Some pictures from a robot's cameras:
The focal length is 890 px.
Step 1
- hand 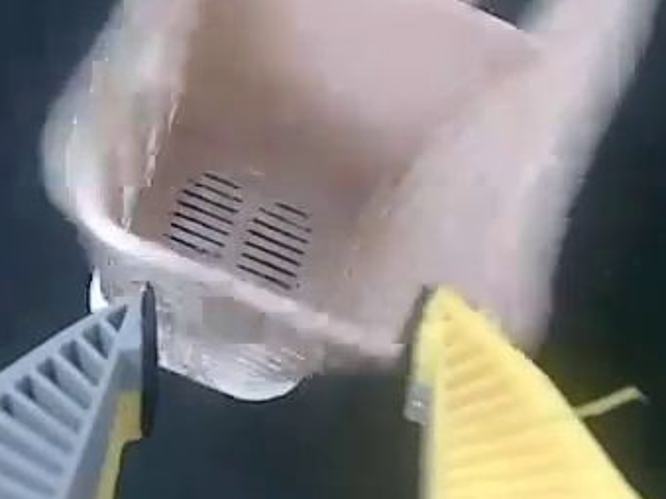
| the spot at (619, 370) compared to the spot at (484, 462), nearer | The spot at (484, 462). |
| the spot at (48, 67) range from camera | 0.291 m. |
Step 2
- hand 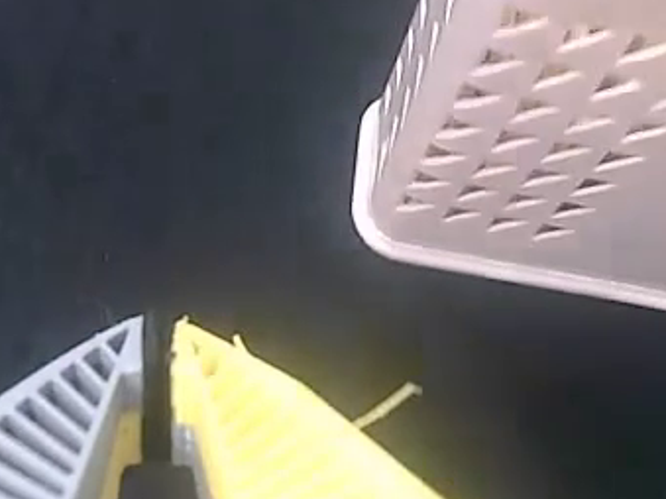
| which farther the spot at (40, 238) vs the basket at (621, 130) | The spot at (40, 238). |
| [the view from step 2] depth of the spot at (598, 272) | 0.334 m. |
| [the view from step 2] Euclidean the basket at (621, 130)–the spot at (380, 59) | 0.131 m. |
